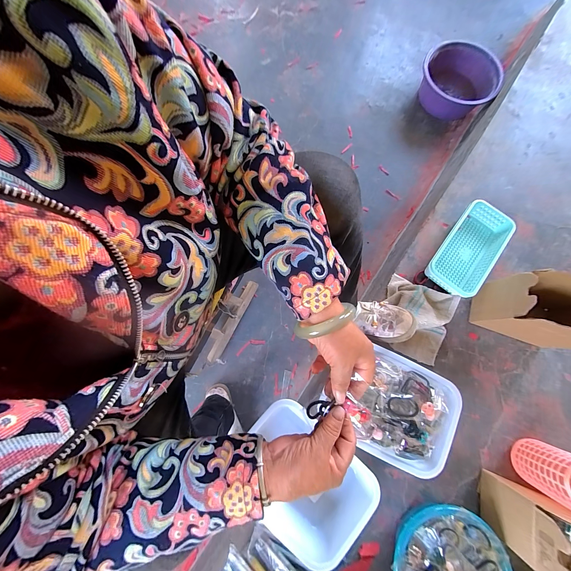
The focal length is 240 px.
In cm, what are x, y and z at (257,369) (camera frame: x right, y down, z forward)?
(-9.1, 27.4, 79.5)

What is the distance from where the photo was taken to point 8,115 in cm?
12.0

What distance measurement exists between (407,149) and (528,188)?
1.351 feet

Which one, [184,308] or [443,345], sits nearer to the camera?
[184,308]

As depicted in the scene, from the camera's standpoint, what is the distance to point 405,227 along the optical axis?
2.921 ft

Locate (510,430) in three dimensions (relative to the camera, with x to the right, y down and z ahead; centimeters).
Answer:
(55.2, 35.6, 59.5)

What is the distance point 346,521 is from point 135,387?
1.867 feet

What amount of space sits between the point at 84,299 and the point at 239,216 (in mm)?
174

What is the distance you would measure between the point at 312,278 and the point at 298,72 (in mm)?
1172

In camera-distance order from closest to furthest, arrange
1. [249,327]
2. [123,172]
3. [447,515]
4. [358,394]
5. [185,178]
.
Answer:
[123,172] < [185,178] < [358,394] < [447,515] < [249,327]

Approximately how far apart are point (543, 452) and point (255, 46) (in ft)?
5.621

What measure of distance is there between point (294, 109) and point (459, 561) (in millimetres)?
1393

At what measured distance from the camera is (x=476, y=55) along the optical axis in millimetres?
897

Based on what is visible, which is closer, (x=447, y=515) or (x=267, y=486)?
(x=267, y=486)

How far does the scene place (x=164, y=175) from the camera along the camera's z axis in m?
0.177

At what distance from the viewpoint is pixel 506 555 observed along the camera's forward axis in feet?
1.584

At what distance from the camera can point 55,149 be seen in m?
0.139

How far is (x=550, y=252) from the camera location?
68.7 centimetres

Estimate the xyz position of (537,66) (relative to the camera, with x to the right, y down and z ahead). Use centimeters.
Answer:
(83.4, -72.7, 80.4)

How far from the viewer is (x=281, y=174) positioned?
25.5 centimetres

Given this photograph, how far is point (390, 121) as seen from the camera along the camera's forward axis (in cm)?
96.2

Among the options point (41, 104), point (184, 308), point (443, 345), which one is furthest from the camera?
point (443, 345)

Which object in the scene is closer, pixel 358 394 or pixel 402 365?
pixel 358 394
